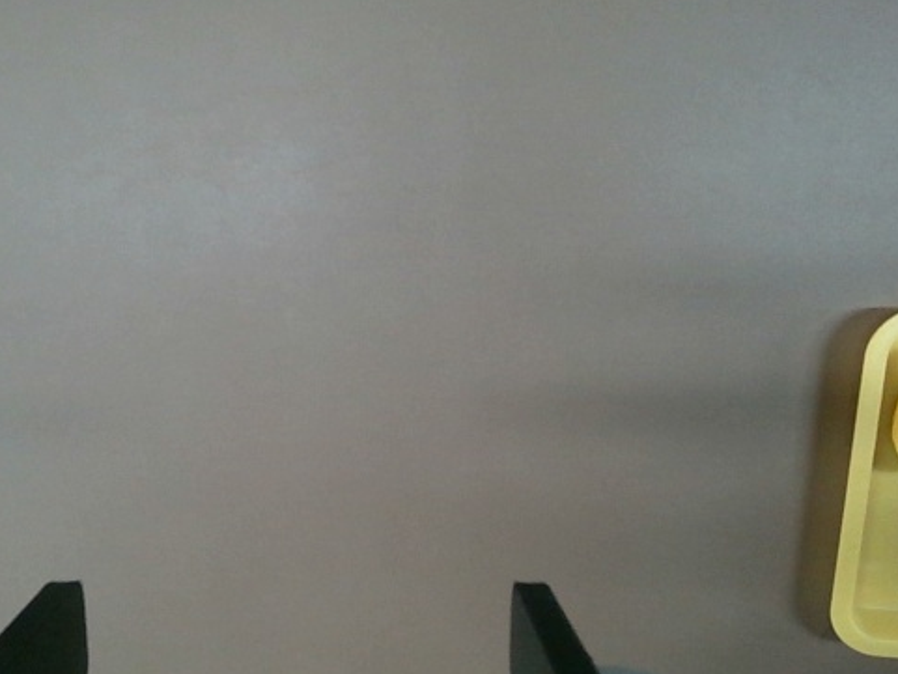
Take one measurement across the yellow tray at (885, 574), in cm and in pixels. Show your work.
Actual size: about 24.7 cm
Edges: (883, 323), (883, 656)
Size in pixels = 656 - 323 = 333 px
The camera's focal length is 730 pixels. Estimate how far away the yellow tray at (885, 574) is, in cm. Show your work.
Distance from the camera = focal length * actual size / size in pixels = 730 * 24.7 / 333 = 54.1 cm
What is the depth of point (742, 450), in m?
0.540
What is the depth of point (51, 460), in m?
0.635
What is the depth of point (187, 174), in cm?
57.1
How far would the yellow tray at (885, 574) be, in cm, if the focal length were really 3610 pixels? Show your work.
Distance from the camera = focal length * actual size / size in pixels = 3610 * 24.7 / 333 = 267.8 cm
